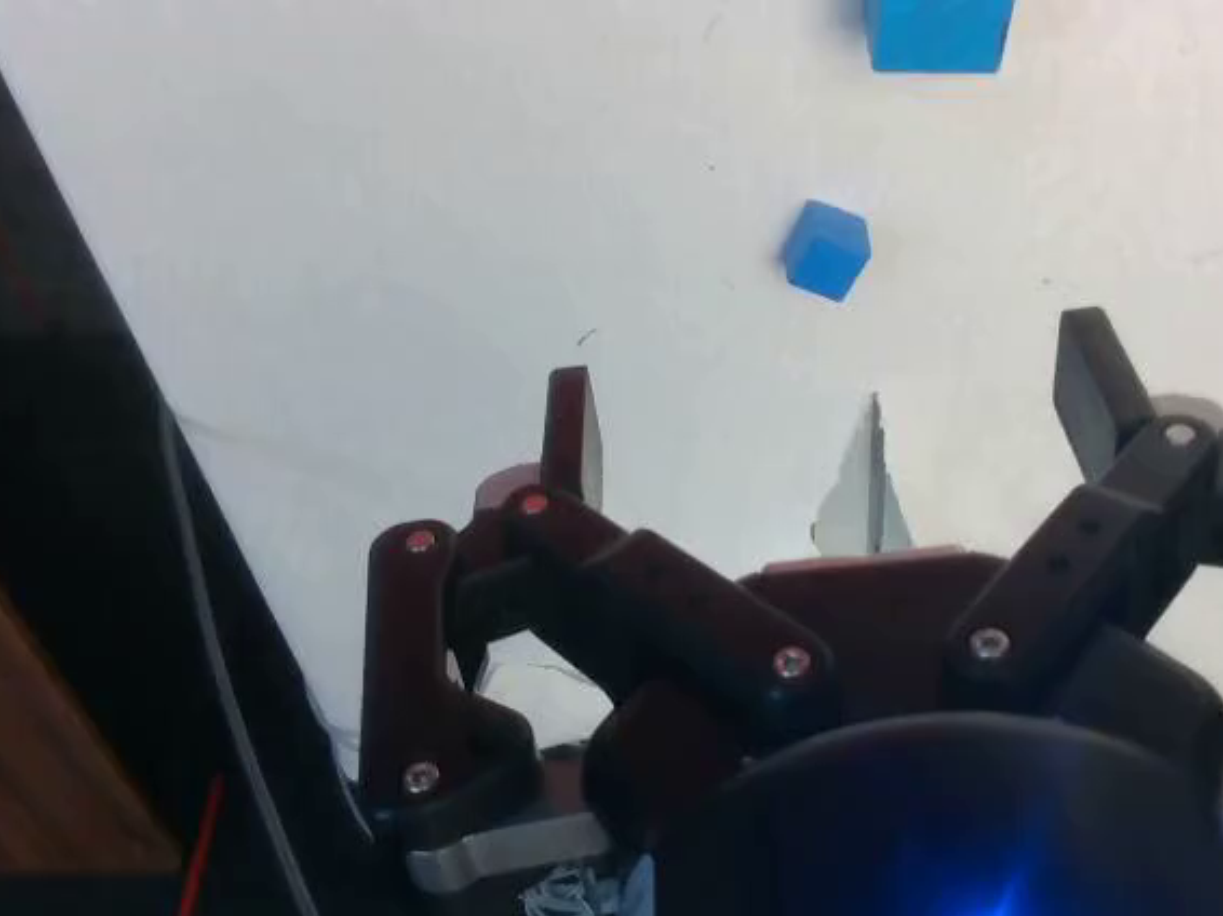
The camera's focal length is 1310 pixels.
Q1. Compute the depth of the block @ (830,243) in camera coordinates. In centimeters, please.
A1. 58.7 cm

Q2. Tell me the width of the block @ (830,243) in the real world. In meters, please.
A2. 0.039 m

